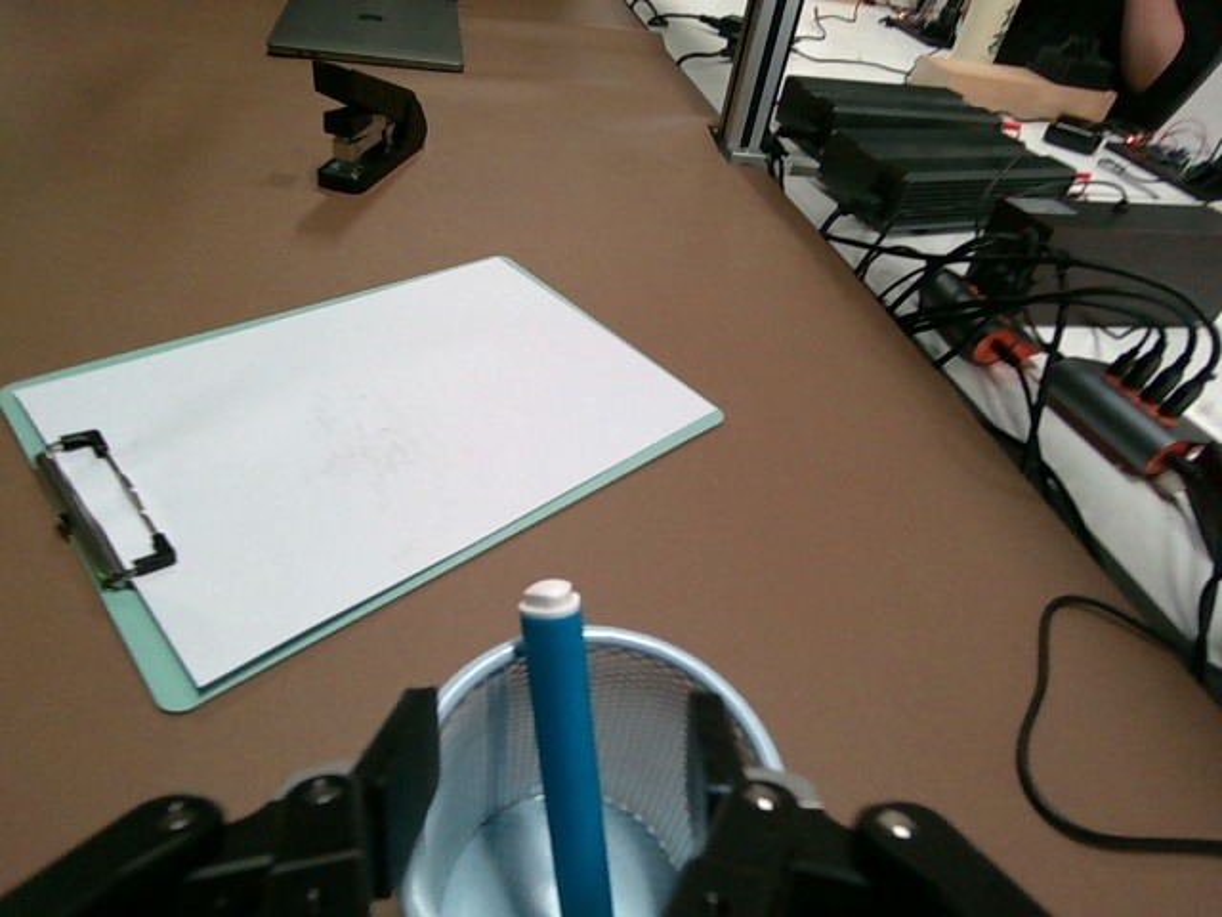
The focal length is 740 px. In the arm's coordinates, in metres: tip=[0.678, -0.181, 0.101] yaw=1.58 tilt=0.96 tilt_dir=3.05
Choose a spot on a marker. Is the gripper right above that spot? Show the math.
Marker: at (568, 767)
Spot straight below the gripper: (560, 764)
Gap right in the picture ≈ 0.002 m
Gap up in the picture ≈ 0.000 m
Picture right, in the arm's axes = (cos(yaw), sin(yaw)) = (cos(1.58), sin(1.58)) = (-0.009, 1.000)
Picture up, in the arm's axes = (-sin(yaw), cos(yaw)) = (-1.000, -0.009)
Move = gap right × picture right + gap up × picture up = 0.002 × (-0.009, 1.000) + 0.000 × (-1.000, -0.009) = (0.000, 0.002) m
New position = tip + move = (0.678, -0.181) + (0.000, 0.002) = (0.678, -0.179) m
Length of the move = √(0.000² + 0.002²) = 0.002 m
Lined up (within 0.02 m)? 0.002 < 0.02, so yes
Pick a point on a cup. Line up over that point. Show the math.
Cup: at (642, 665)
Spot straight below the gripper: (560, 764)
Gap right in the picture ≈ 0.021 m
Gap up in the picture ≈ 0.029 m
Picture right, in the arm's axes = (cos(yaw), sin(yaw)) = (cos(1.58), sin(1.58)) = (-0.009, 1.000)
Picture up, in the arm's axes = (-sin(yaw), cos(yaw)) = (-1.000, -0.009)
Move = gap right × picture right + gap up × picture up = 0.021 × (-0.009, 1.000) + 0.029 × (-1.000, -0.009) = (-0.029, 0.021) m
New position = tip + move = (0.678, -0.181) + (-0.029, 0.021) = (0.649, -0.160) m
Length of the move = √((-0.029)² + 0.021²) = 0.036 m
Lined up before moving (within 0.02 m)? 0.036 ≥ 0.02, so no
